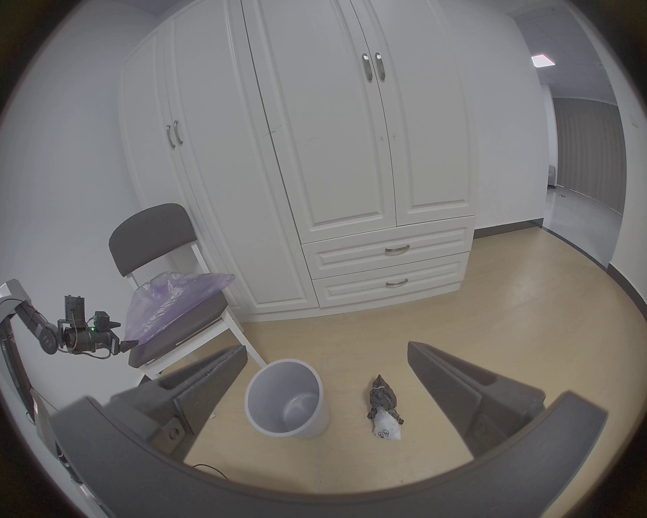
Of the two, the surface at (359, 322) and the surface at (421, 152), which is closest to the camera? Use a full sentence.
Of the surface at (359, 322) and the surface at (421, 152), nearest the camera position is the surface at (421, 152).
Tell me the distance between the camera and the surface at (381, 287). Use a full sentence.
From the lens, the surface at (381, 287) is about 82.2 cm away.
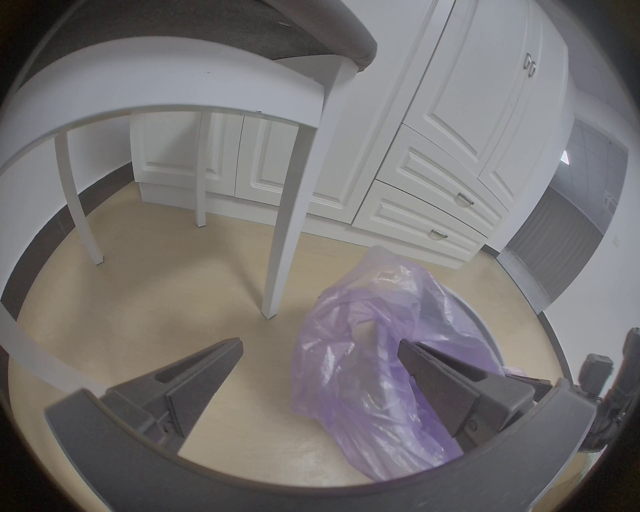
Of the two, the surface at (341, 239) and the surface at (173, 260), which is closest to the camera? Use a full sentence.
Of the surface at (341, 239) and the surface at (173, 260), nearest the camera position is the surface at (173, 260).
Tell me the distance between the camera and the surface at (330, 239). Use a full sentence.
From the lens, the surface at (330, 239) is about 65.5 cm away.
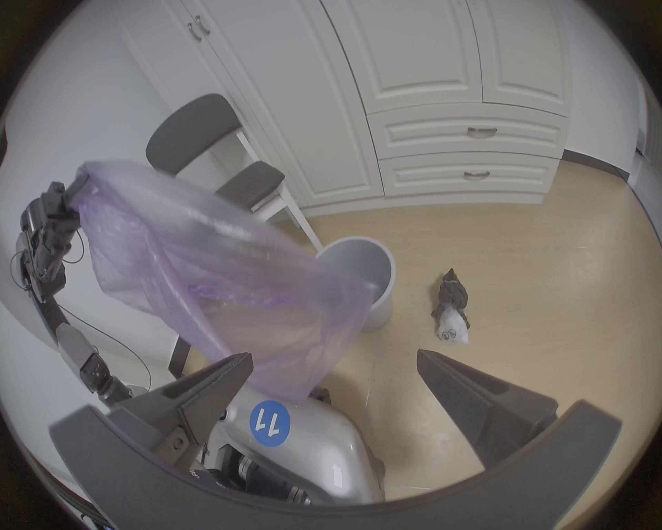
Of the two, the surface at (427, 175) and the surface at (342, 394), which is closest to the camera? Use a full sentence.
Of the surface at (427, 175) and the surface at (342, 394), nearest the camera position is the surface at (342, 394).
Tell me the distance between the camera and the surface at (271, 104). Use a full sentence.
From the lens, the surface at (271, 104) is about 49.9 cm away.
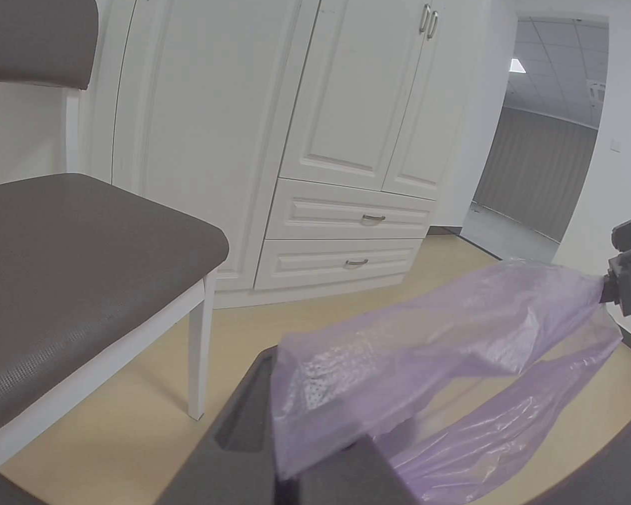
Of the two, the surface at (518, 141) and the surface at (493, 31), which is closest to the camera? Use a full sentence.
Of the surface at (518, 141) and the surface at (493, 31), nearest the camera position is the surface at (493, 31).
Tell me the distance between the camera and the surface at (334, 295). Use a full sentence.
From the lens, the surface at (334, 295) is about 104.8 cm away.
